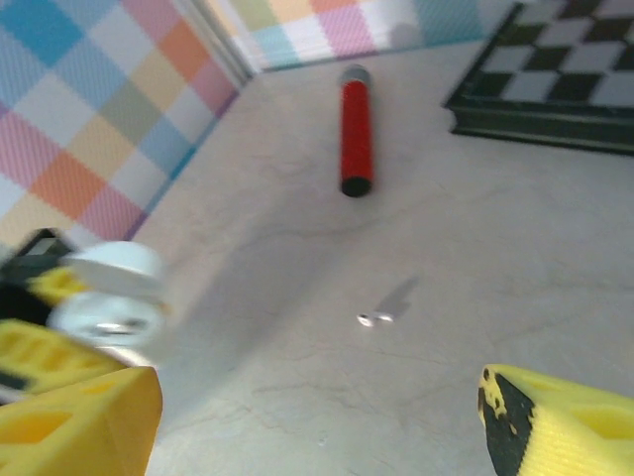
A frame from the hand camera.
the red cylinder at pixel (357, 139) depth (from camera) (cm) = 48.7
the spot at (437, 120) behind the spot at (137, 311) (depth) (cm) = 34.2
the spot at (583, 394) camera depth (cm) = 7.3
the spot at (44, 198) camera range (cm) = 63.6
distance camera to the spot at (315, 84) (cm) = 68.7
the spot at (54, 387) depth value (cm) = 14.5
